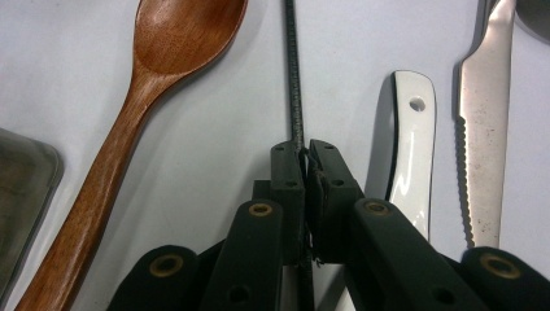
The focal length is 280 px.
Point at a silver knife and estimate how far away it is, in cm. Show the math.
Position in the image: (485, 130)
Edges: (463, 121), (508, 124)
Span in pixels = √((508 - 463)² + (124 - 121)²) = 45 px
Physical span ≈ 1.8 cm
Distance = focal length · physical span / span in pixels = 280 · 1.8 / 45 = 11.2 cm
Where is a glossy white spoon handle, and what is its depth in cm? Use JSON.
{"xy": [410, 141], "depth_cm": 10.2}
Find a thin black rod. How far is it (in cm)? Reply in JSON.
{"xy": [293, 78], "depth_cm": 11.7}
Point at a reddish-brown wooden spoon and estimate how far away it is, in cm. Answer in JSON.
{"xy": [139, 97], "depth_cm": 10.4}
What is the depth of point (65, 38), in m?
0.120
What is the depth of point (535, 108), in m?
0.119
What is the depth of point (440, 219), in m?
0.109
